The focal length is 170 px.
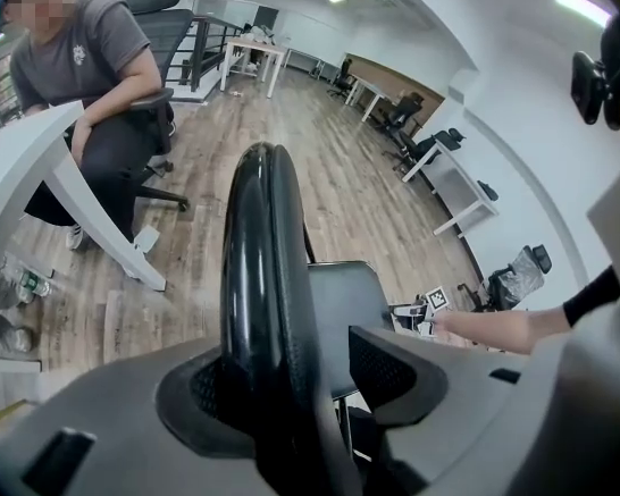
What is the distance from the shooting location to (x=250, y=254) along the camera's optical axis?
0.080 metres

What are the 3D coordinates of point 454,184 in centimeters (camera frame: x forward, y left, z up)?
(233.6, -248.6, 107.0)

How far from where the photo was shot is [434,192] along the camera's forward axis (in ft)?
8.629

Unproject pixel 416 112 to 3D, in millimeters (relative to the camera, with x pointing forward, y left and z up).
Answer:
(2622, -2205, 2741)

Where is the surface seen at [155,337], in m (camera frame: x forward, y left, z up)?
(0.524, 0.662, -0.394)

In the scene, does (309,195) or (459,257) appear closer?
(309,195)

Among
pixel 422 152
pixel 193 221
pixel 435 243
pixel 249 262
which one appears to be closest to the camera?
pixel 249 262

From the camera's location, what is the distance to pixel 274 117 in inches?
69.56

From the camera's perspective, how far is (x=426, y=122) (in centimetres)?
246.0

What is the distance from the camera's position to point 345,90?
3747mm

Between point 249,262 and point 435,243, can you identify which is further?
point 435,243

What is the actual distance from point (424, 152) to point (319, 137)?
5.702ft

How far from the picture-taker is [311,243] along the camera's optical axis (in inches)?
42.62

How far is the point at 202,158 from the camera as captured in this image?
3.472ft

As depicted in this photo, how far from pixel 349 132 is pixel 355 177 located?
1.345 meters

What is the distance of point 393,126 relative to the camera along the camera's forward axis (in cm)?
295.9

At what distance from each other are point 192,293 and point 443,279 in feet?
6.875

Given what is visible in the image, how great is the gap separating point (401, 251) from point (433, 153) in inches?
70.65

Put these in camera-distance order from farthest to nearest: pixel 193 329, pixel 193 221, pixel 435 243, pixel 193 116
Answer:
pixel 435 243, pixel 193 116, pixel 193 221, pixel 193 329

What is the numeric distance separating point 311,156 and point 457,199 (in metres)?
2.562

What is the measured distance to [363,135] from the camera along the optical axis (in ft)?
8.678

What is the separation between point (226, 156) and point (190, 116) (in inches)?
33.67

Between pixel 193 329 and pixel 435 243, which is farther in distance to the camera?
pixel 435 243
